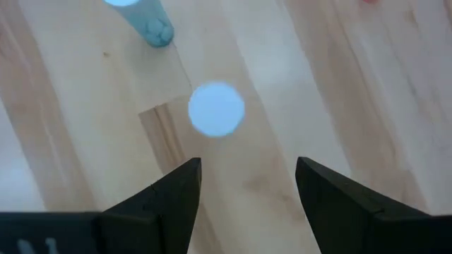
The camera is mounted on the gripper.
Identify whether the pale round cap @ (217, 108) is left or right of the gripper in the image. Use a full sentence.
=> Relative to my fingers, the pale round cap @ (217, 108) is on my left.
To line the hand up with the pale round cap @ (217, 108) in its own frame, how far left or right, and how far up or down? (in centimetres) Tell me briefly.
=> Shift 1.7 centimetres to the left and 2.7 centimetres up.
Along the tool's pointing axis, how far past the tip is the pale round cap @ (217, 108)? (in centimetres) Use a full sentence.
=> In the gripper's forward direction, the gap from the tips to the pale round cap @ (217, 108) measures 0.9 centimetres.
